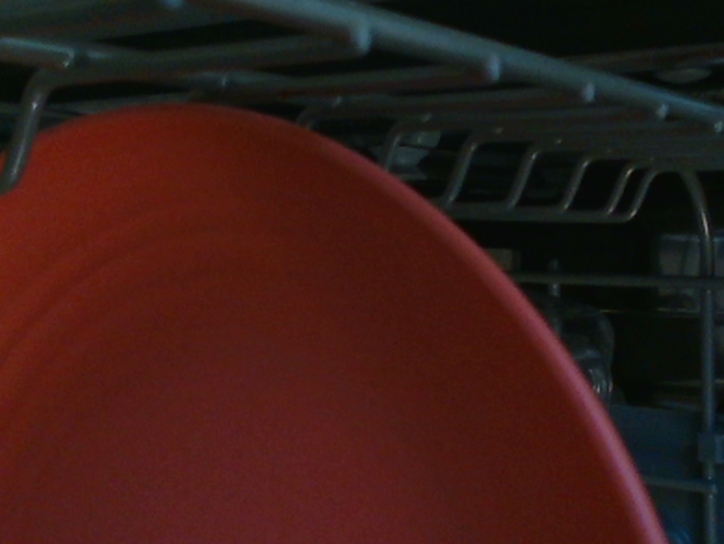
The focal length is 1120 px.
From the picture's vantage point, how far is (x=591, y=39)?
351mm

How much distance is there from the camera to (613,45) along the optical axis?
0.346 meters

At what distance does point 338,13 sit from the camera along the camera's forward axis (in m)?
0.132

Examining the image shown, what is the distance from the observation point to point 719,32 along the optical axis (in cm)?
32.6
